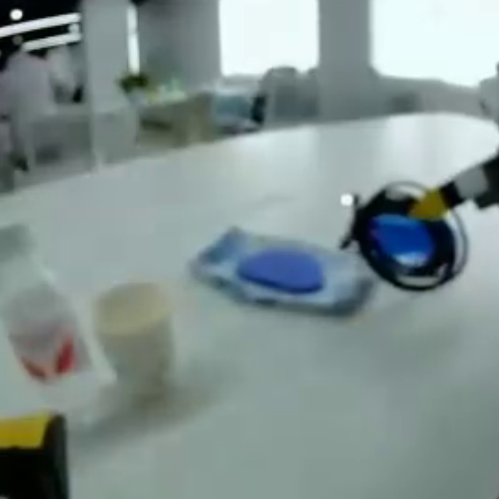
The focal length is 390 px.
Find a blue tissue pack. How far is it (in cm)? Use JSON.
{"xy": [265, 270], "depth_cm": 46.8}
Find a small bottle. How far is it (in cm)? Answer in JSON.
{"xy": [37, 312], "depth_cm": 21.9}
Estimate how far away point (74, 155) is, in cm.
209.3
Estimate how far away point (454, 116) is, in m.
1.896
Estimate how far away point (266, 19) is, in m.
3.539
